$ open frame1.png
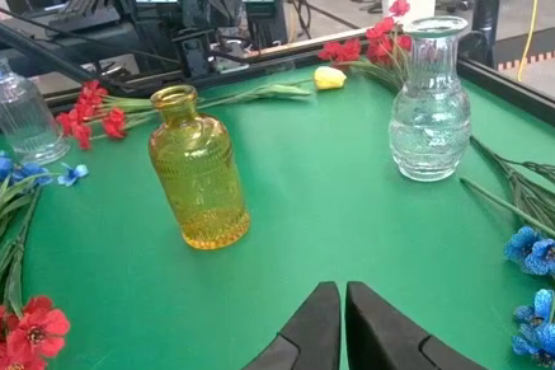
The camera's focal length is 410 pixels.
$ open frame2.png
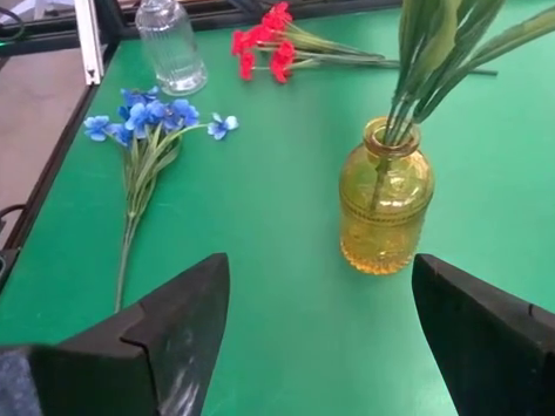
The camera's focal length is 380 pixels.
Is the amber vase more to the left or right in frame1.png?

left

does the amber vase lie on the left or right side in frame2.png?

right

